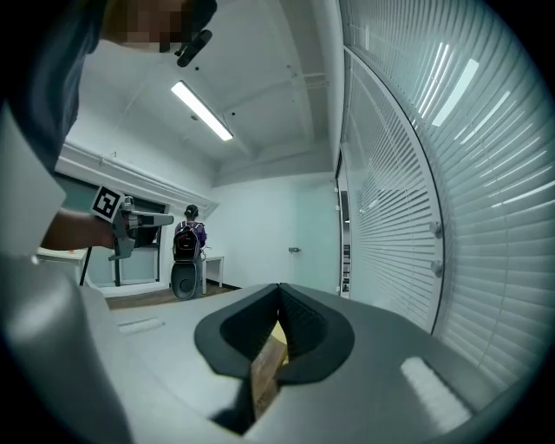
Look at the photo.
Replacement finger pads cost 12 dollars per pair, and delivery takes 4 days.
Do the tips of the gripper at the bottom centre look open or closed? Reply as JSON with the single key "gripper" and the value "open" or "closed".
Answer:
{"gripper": "closed"}
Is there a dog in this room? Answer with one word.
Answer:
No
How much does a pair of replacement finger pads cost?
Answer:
12 dollars
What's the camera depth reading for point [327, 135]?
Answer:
2.51 m
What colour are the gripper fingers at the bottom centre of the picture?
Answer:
Black
